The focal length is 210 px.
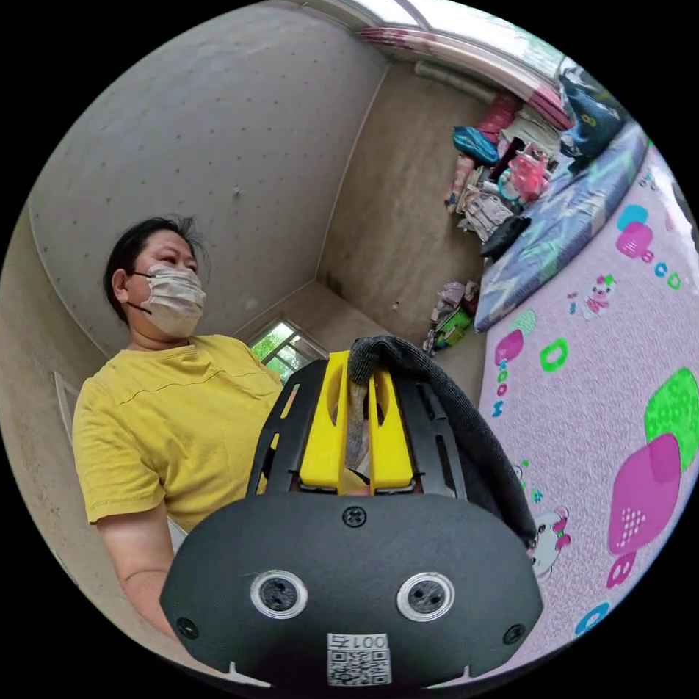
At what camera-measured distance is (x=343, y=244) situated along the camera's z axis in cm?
300.1

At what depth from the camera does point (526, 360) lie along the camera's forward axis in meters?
0.398

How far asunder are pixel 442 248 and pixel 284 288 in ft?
7.978

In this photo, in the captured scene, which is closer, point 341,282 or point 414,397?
point 414,397

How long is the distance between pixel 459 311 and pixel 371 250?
150.2cm

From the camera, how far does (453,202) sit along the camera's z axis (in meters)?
1.640

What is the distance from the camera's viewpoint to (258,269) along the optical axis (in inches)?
94.90

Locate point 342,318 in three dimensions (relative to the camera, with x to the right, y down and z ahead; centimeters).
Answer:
(-12.7, -55.3, 365.3)

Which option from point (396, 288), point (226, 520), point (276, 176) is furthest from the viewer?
point (396, 288)

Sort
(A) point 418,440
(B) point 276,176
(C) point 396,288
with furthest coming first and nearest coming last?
1. (C) point 396,288
2. (B) point 276,176
3. (A) point 418,440

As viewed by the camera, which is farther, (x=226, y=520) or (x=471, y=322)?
(x=471, y=322)

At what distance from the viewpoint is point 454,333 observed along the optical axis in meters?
2.486

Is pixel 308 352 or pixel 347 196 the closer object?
pixel 347 196

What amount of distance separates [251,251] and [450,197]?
222.4cm

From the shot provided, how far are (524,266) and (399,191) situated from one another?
2.210 meters

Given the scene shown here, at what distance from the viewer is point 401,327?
11.619 ft

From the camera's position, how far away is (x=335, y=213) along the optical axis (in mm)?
2682

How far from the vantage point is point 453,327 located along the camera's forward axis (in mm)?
2525

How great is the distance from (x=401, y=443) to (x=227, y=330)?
3221mm

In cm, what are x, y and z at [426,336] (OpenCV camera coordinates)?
(130.5, -22.3, 335.9)

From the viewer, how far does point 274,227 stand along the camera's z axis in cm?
208.2

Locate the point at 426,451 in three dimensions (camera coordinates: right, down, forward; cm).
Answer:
(2.6, 3.5, 6.4)

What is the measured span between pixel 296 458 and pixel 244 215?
7.515 ft
